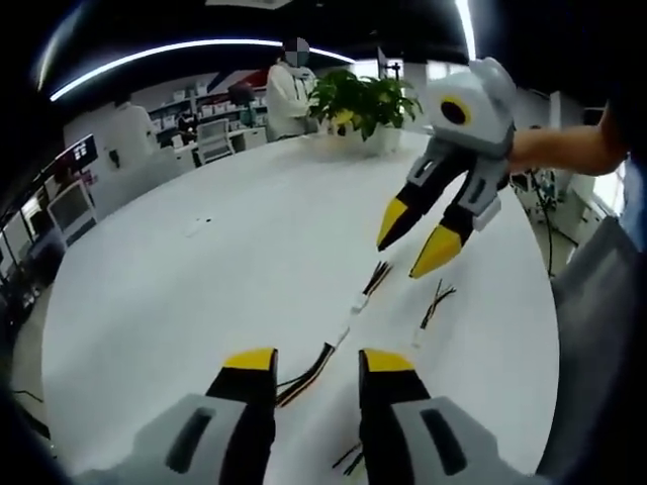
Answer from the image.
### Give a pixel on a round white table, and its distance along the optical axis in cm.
(201, 283), 23.6 cm

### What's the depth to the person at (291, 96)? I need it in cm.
112.6

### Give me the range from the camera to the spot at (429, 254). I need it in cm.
15.1

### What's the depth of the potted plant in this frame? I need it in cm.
53.2

